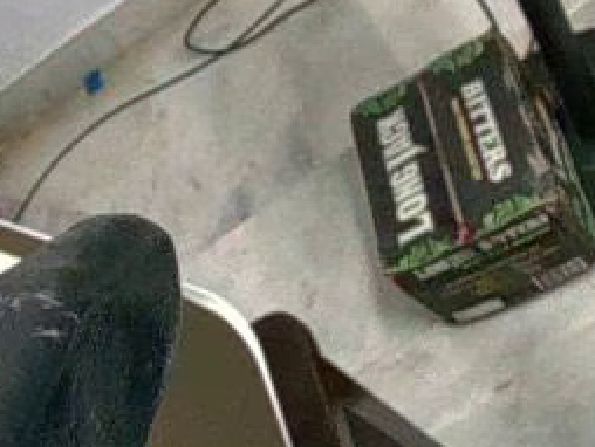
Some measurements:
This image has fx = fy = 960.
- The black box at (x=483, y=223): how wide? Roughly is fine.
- Maybe 20 centimetres.
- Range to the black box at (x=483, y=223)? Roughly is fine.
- Approximately 89 centimetres.
